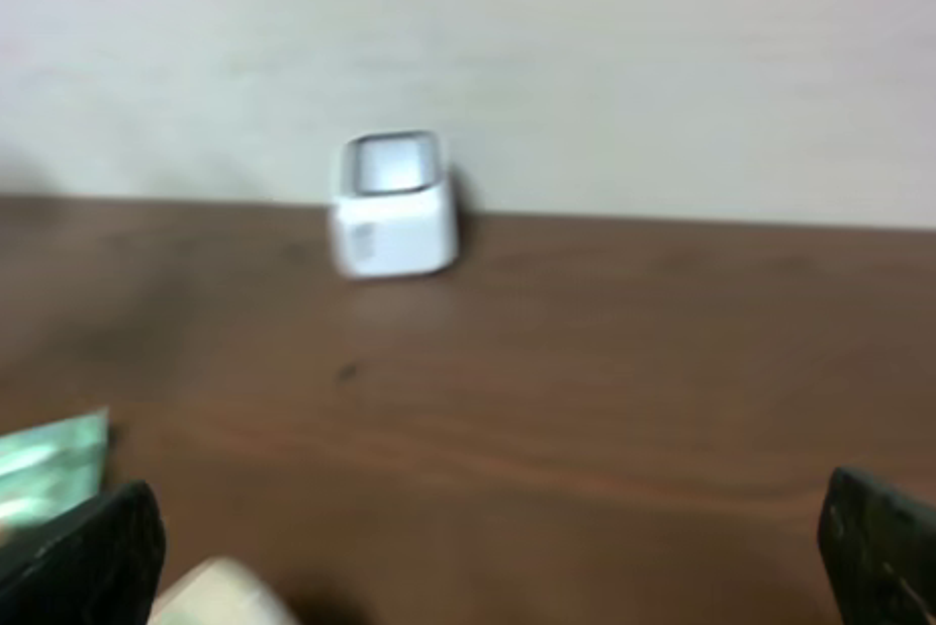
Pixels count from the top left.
[INFO] forward gap from the gripper tips along the gripper's pointing direction to the teal packet: 17.8cm
[INFO] the teal packet L-R distance from jaws: 23.0cm to the left
